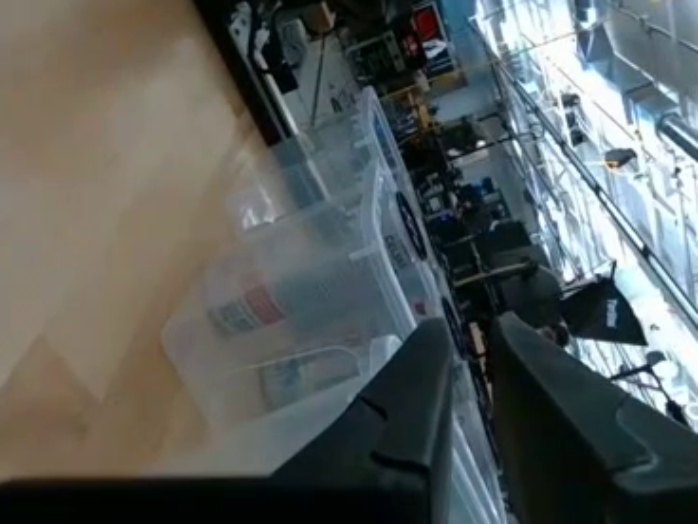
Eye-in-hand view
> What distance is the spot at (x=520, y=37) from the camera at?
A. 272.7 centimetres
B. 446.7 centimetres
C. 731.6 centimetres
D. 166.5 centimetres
B. 446.7 centimetres
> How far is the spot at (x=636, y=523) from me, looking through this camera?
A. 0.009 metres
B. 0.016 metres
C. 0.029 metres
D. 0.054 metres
D. 0.054 metres
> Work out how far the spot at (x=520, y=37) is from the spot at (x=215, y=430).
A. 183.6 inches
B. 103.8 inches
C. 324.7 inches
A. 183.6 inches
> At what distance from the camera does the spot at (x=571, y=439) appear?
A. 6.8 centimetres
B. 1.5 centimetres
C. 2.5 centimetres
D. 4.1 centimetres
A. 6.8 centimetres
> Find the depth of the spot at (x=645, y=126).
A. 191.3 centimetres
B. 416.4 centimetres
B. 416.4 centimetres
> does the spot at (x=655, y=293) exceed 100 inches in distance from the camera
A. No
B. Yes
B. Yes
